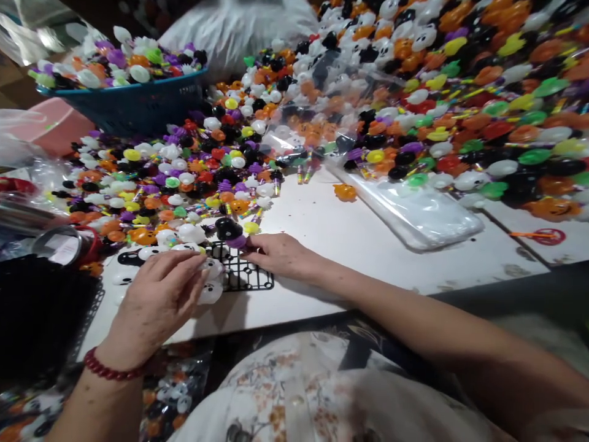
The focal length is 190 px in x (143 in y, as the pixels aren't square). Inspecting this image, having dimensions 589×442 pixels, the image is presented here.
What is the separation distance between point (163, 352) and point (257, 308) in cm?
59.0

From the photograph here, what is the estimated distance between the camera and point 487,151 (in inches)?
15.59

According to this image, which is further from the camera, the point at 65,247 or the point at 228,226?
the point at 65,247

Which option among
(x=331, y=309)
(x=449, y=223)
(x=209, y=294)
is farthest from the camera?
(x=449, y=223)

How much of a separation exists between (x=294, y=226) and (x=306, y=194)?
0.104 metres

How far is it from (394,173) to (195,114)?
476 mm

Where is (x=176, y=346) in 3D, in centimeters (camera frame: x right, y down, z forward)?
(-37.4, 53.2, 56.0)

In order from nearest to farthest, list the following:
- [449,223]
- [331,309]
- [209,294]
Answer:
[209,294] < [331,309] < [449,223]

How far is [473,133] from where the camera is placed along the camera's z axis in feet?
1.370

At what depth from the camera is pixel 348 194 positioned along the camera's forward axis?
0.402 m

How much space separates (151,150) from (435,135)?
577 mm

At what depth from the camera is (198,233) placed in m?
0.296

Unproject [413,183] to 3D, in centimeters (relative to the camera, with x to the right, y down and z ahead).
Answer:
(21.3, -9.2, 39.8)

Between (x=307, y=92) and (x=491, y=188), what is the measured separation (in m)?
0.486

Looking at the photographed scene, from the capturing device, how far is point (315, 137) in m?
0.461

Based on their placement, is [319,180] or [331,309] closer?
[331,309]

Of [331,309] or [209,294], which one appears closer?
[209,294]

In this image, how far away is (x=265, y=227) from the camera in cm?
40.1

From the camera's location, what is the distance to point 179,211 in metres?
0.395

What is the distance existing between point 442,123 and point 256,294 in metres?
0.534

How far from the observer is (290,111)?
20.67 inches

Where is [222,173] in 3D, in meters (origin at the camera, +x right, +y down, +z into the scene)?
(-0.166, -0.145, 0.427)

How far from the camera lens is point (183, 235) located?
27.8cm
